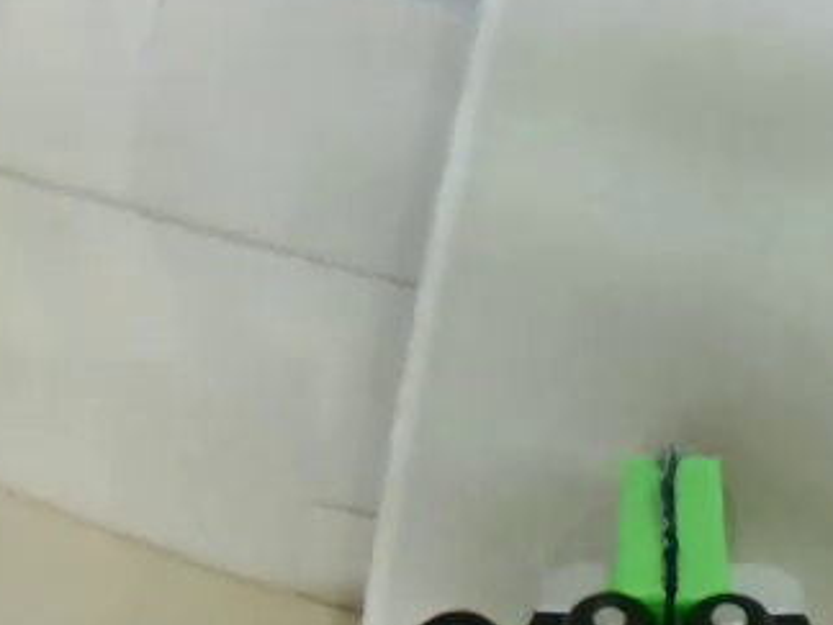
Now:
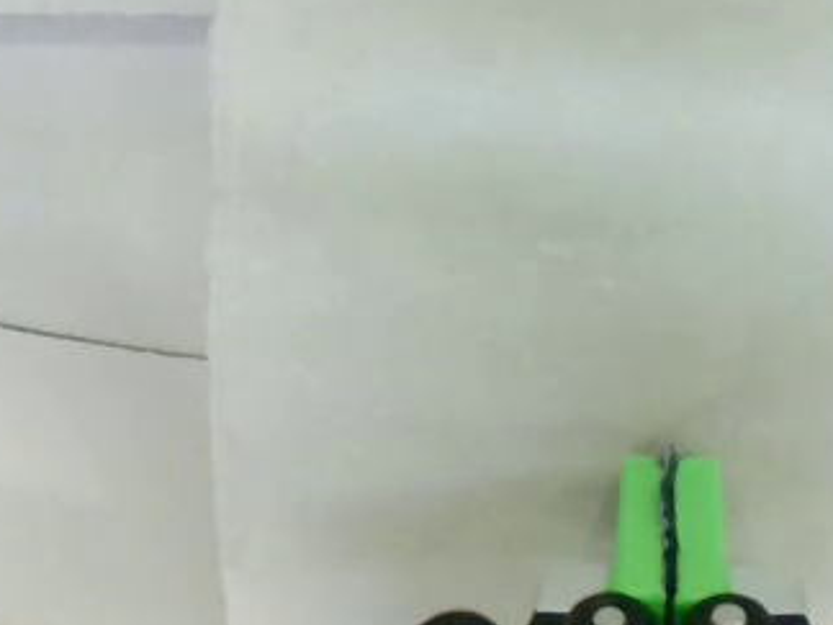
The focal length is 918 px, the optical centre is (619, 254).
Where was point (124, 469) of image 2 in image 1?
[245, 364]
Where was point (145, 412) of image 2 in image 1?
[279, 313]
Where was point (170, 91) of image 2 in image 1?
[363, 28]
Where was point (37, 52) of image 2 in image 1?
out of view
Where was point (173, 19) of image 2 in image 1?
out of view
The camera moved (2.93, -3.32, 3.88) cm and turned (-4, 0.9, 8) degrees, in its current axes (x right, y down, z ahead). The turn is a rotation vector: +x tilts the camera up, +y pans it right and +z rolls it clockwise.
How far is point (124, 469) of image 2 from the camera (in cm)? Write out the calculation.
Same point in image 1: (245, 364)
Lens distortion: too large to triangulate
Estimated depth ~ 25.6 cm
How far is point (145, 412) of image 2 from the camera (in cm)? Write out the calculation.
Same point in image 1: (279, 313)
Lens distortion: too large to triangulate
Estimated depth ~ 25.3 cm
